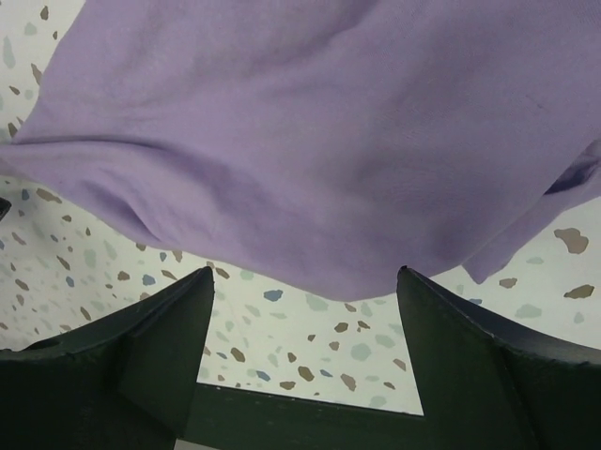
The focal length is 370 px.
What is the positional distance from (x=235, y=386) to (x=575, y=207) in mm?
341

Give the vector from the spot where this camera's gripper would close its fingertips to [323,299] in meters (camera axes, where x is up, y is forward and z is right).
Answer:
(-0.036, 0.139, 0.013)

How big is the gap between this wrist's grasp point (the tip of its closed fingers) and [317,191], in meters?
0.068

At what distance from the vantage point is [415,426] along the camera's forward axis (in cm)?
31.7

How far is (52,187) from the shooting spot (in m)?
0.320

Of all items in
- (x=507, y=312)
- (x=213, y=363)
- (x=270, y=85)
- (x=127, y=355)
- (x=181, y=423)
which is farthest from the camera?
(x=213, y=363)

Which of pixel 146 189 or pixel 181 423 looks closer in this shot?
pixel 181 423

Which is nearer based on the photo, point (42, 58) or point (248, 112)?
point (248, 112)

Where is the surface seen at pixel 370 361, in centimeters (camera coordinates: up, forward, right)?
(-10.7, 30.1, 5.1)

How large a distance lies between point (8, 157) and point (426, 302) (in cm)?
35.3

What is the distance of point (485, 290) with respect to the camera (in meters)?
0.236

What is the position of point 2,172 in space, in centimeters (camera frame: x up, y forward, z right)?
(5.4, 33.9, -28.4)

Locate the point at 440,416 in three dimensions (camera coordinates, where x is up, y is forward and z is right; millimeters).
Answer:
(-52, 102, 37)

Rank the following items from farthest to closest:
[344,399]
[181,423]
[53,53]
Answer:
[344,399] > [53,53] > [181,423]

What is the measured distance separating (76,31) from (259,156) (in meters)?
0.136

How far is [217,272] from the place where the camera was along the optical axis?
0.315 m

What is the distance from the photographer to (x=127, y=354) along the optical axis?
0.257 ft

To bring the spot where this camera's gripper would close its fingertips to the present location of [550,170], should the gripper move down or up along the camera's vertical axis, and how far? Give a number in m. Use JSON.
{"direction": "up", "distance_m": 0.044}

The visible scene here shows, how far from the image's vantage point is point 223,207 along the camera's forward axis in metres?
0.237

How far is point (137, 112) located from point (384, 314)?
0.738ft

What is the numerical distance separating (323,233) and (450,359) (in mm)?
124

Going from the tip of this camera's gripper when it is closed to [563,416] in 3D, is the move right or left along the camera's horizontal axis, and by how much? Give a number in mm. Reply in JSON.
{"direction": "right", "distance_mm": 41}

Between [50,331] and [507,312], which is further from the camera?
[50,331]

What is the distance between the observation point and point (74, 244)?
36.9 centimetres

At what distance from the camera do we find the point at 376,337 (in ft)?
0.943

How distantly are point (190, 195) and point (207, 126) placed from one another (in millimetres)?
47

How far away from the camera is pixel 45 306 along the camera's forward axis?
451 mm
